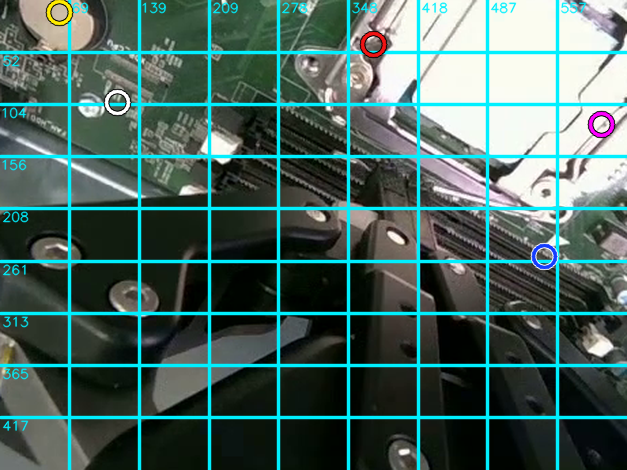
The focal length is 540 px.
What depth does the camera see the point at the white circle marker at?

The point at the white circle marker has a depth from the camera of 16.9 centimetres.

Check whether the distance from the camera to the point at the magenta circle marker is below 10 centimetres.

no

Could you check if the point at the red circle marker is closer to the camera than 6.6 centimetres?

no

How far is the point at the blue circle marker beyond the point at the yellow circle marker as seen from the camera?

In this image, the point at the blue circle marker is behind the point at the yellow circle marker by roughly 3.6 centimetres.

